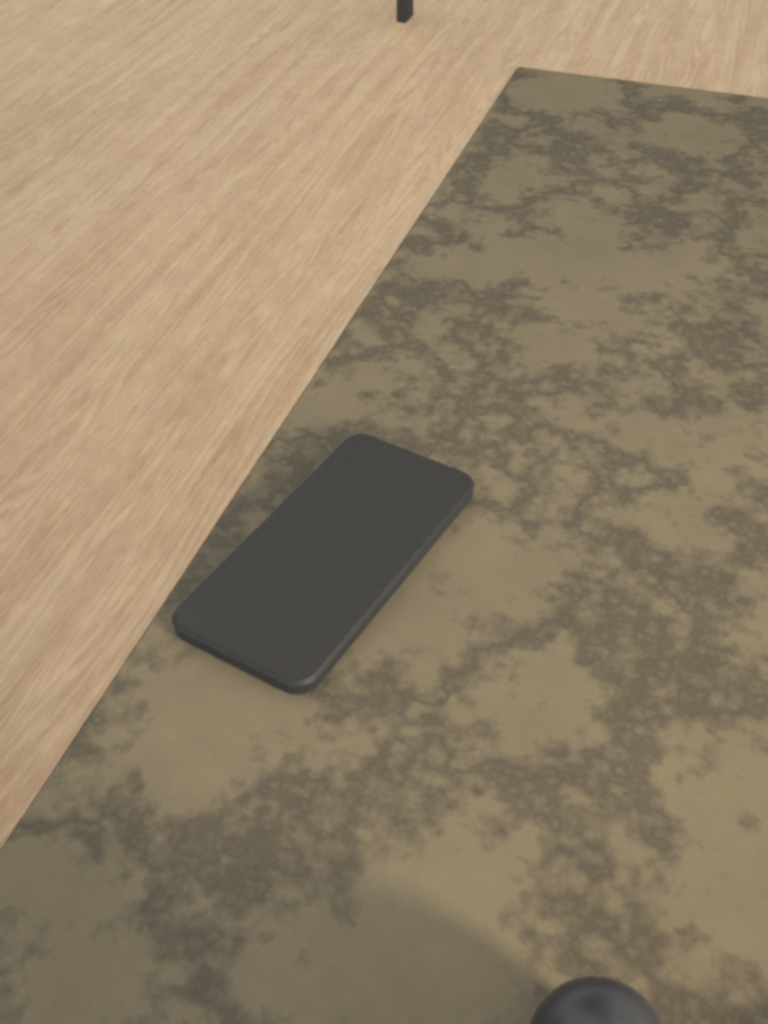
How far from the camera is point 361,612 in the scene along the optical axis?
44.3 centimetres

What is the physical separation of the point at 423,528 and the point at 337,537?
3.7 centimetres

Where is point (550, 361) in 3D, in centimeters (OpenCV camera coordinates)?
(8.7, -7.8, 58.0)

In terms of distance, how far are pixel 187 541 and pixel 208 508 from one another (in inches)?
3.16

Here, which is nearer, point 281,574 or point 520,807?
point 520,807

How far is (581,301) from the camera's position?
622 mm

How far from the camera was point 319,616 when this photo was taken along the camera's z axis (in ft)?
1.449

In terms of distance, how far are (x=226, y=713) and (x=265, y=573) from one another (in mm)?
66

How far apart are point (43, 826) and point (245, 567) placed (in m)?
0.130

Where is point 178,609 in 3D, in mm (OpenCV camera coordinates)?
(-82, 39, 445)

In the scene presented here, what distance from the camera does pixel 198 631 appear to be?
436 millimetres

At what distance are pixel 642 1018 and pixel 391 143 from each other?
8.891 ft

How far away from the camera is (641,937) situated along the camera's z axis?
1.158 feet

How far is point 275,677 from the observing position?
0.421m

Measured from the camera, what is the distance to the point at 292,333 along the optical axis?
7.157 feet

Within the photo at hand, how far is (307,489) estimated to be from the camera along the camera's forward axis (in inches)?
19.55

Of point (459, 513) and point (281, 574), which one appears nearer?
point (281, 574)

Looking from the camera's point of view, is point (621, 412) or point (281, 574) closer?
point (281, 574)

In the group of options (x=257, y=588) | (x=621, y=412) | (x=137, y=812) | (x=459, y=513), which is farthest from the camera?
(x=621, y=412)

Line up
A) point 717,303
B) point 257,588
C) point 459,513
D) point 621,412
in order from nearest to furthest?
point 257,588, point 459,513, point 621,412, point 717,303

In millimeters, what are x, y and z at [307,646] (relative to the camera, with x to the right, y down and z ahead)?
(-30, 52, 430)

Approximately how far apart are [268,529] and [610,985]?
239 mm

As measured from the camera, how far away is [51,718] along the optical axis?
1.513 meters
